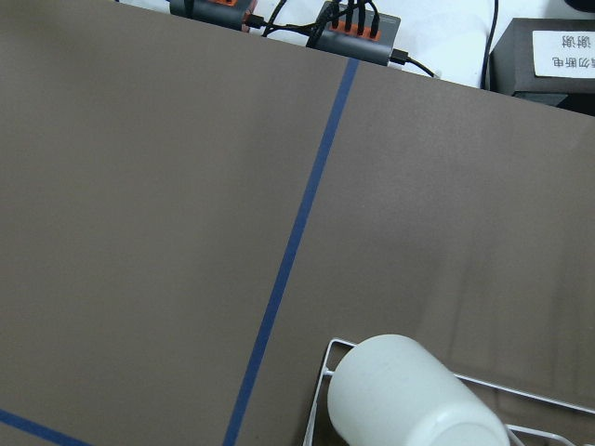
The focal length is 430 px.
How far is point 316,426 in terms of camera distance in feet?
1.14

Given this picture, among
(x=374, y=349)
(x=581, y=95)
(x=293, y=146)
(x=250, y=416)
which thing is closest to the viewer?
(x=374, y=349)

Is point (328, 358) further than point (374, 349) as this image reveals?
Yes

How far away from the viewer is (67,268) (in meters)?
0.39

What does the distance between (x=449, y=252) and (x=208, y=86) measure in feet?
0.87

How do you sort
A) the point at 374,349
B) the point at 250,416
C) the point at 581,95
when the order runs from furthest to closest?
the point at 581,95 → the point at 250,416 → the point at 374,349

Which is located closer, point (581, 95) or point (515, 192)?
point (515, 192)

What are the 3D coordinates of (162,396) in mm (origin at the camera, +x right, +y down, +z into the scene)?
(-115, 148, 363)

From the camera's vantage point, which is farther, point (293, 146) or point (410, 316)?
point (293, 146)

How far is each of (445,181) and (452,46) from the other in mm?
215

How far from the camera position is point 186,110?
40.5 cm

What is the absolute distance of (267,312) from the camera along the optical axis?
1.206 feet

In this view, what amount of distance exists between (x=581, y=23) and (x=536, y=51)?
0.06 meters

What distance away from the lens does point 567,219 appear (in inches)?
14.20

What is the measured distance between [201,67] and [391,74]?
0.18m

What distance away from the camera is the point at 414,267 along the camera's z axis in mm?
364

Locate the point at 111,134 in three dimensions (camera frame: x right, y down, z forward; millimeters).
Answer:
(-178, -83, 407)

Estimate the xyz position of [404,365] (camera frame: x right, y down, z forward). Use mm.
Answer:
(58, 78, 233)

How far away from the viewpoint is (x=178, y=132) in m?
0.40

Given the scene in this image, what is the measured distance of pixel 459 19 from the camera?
505 millimetres

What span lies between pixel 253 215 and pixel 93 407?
8.40 inches

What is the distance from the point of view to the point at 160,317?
374 millimetres

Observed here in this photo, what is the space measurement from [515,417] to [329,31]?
0.42 m
